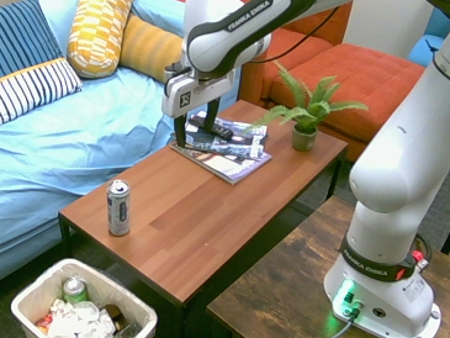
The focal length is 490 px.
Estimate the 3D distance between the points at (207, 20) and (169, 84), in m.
0.143
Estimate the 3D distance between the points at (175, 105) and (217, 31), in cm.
21.7
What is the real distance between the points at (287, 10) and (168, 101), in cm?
32.8
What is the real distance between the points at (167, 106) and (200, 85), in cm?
8.9
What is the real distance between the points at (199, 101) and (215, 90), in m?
0.051
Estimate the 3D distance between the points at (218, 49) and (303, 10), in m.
0.152
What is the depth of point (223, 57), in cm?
83.1
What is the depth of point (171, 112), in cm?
100.4
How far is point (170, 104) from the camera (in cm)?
99.5
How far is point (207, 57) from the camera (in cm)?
84.2
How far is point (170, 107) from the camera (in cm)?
99.9
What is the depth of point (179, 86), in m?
0.983
